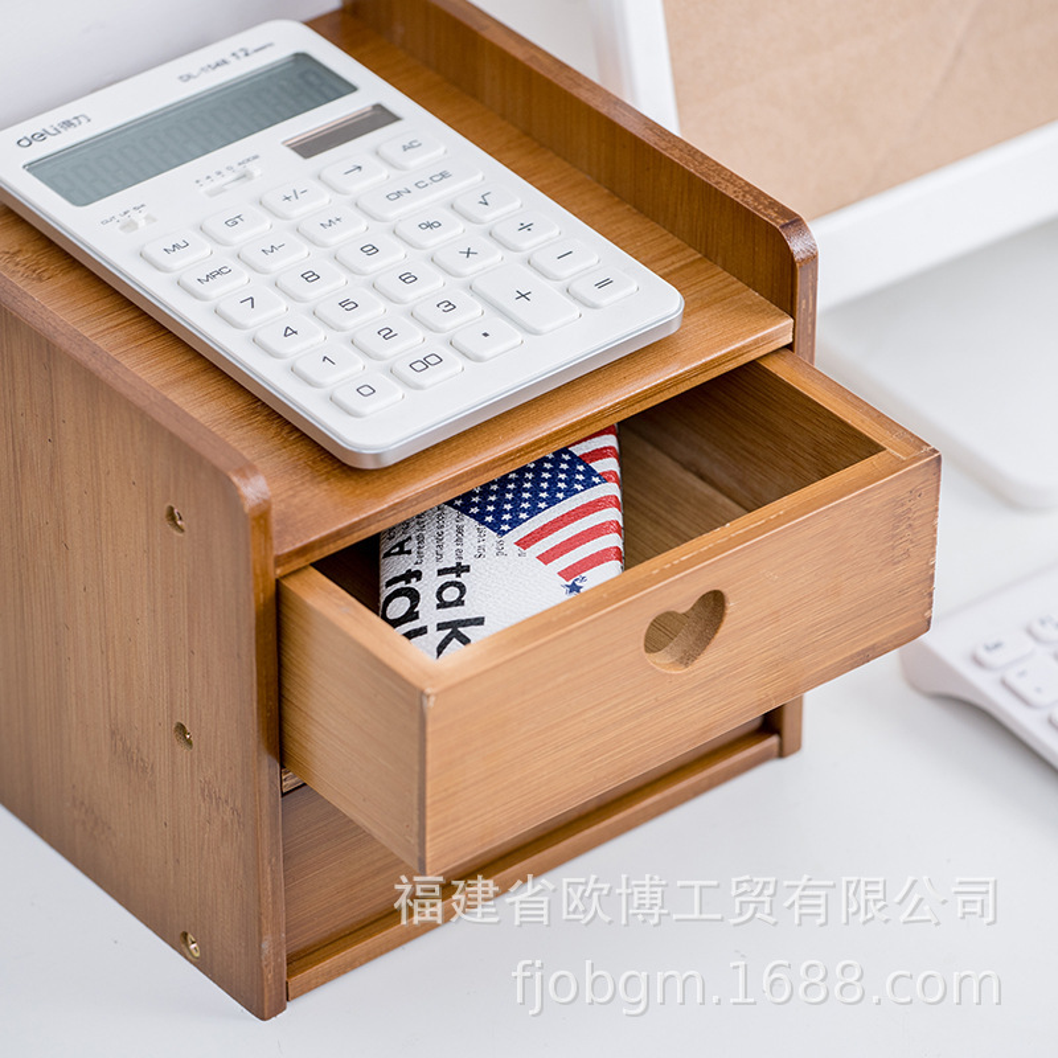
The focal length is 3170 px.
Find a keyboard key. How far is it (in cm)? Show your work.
Pixel: (417, 191)
Edges: (363, 209), (478, 169)
Apparent span = sqrt((478 - 363)^2 + (209 - 169)^2) = 122 px
Actual span: about 3.3 cm
Depth = focal length * actual span / apparent span = 3170 * 3.3 / 122 = 85.7 cm
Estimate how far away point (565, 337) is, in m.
0.824
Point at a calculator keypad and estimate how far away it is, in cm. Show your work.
Pixel: (388, 275)
Edges: (146, 259), (622, 271)
Apparent span = sqrt((622 - 146)^2 + (271 - 259)^2) = 476 px
Actual span: about 12.7 cm
Depth = focal length * actual span / apparent span = 3170 * 12.7 / 476 = 84.6 cm
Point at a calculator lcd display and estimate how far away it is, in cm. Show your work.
Pixel: (188, 130)
Edges: (45, 183), (336, 74)
Apparent span = sqrt((336 - 45)^2 + (183 - 74)^2) = 311 px
Actual span: about 8.8 cm
Depth = focal length * actual span / apparent span = 3170 * 8.8 / 311 = 89.7 cm
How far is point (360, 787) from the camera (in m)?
0.784
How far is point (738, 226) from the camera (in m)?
0.856
